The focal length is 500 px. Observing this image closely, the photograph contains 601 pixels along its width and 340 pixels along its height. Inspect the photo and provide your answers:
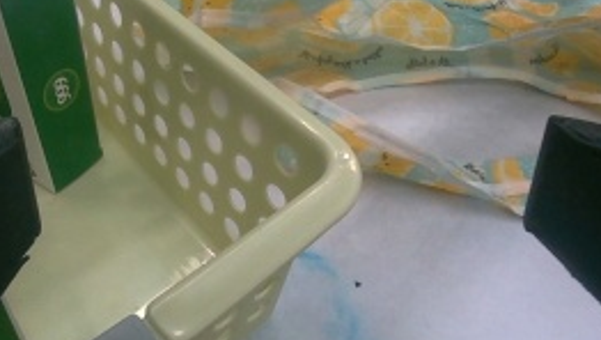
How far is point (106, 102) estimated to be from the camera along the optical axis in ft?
0.69

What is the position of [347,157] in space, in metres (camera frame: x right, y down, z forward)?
(0.011, -0.003, 0.126)

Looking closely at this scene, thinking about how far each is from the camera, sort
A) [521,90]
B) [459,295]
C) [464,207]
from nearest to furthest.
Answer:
[459,295], [464,207], [521,90]

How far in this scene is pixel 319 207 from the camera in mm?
115

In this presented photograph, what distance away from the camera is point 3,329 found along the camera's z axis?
0.10m

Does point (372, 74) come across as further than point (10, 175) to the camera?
Yes

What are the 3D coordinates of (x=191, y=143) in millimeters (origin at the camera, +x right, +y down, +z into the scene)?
(-39, -9, 174)

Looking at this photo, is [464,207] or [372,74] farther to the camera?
[372,74]

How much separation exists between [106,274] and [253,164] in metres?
0.08

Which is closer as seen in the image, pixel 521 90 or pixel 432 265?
pixel 432 265

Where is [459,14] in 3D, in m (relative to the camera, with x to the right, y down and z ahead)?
(0.106, -0.104, 0.342)

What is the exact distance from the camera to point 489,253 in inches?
8.81

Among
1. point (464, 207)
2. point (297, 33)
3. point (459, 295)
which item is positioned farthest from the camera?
point (297, 33)

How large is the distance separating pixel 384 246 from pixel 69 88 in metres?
0.14

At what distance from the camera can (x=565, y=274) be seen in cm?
22.5

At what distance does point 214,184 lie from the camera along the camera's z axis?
0.17 metres

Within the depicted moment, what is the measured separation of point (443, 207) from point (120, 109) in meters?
0.15

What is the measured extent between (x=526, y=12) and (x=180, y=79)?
30.0 cm

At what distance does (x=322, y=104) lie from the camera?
0.876 ft

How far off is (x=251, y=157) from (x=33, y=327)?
0.317 ft

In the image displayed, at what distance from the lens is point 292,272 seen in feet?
0.65

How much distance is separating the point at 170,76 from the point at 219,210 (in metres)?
0.05

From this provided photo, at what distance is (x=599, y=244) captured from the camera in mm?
70
